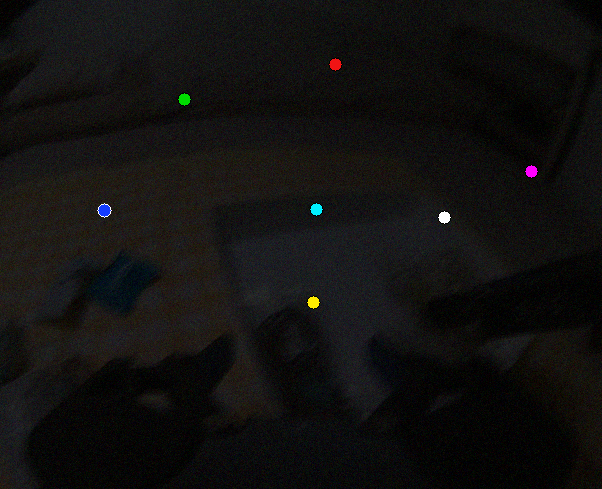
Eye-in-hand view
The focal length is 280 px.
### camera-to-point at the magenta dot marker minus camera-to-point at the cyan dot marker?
55.6 cm

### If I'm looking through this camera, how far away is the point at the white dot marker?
37.2 cm

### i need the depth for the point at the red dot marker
78.3 cm

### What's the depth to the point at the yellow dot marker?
27.6 cm

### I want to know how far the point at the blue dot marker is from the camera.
33.4 cm

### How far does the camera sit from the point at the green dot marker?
60.4 cm

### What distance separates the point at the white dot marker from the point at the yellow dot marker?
24.8 cm

